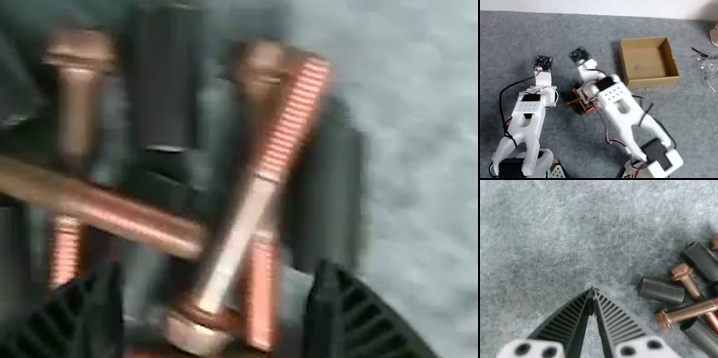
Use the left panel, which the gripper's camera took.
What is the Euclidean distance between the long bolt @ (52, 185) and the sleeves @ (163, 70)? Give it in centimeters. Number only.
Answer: 3.7
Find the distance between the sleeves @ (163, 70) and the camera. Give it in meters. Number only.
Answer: 0.171
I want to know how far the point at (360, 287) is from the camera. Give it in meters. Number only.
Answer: 0.118
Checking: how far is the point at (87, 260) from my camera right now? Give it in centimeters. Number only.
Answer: 18.0
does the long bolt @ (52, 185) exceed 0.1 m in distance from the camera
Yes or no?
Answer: yes
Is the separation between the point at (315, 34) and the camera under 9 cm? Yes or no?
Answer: no
